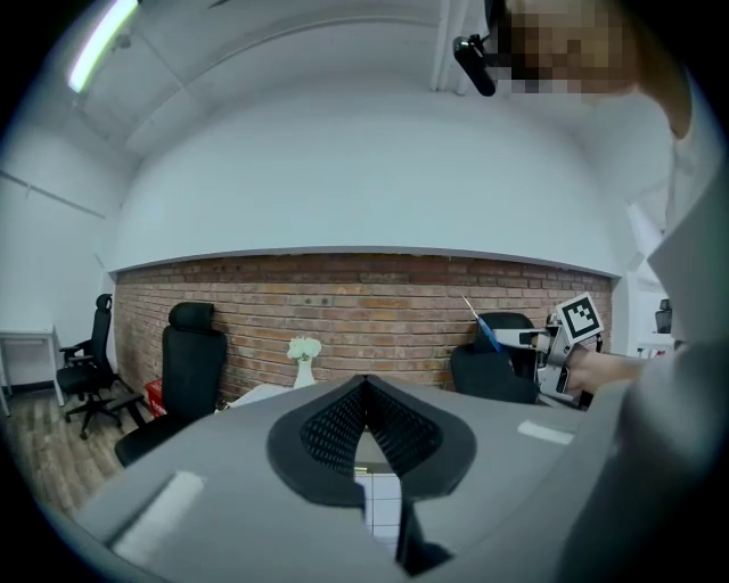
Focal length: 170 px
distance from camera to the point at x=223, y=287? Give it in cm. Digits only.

84.9

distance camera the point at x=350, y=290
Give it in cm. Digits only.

80.4

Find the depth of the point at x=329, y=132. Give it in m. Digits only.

0.757

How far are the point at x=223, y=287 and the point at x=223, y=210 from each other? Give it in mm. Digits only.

441

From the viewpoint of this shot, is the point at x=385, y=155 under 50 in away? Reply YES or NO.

YES

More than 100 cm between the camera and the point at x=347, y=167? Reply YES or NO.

NO

